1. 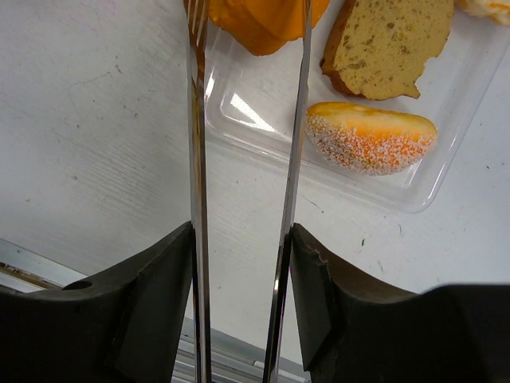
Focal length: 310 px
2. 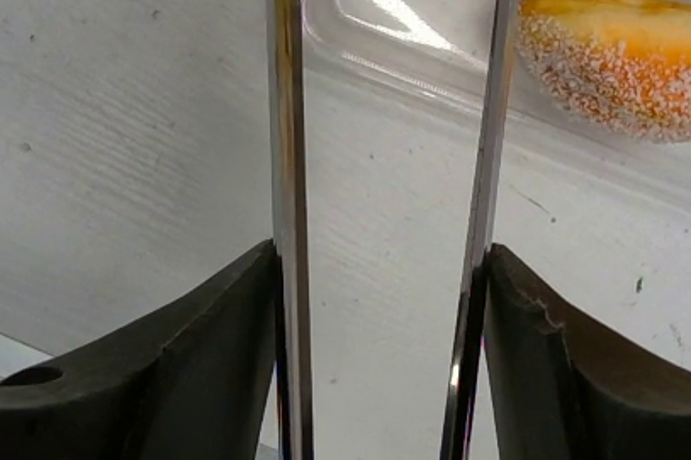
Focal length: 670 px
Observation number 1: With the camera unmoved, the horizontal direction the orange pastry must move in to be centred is left.
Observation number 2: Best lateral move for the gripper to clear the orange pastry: left.
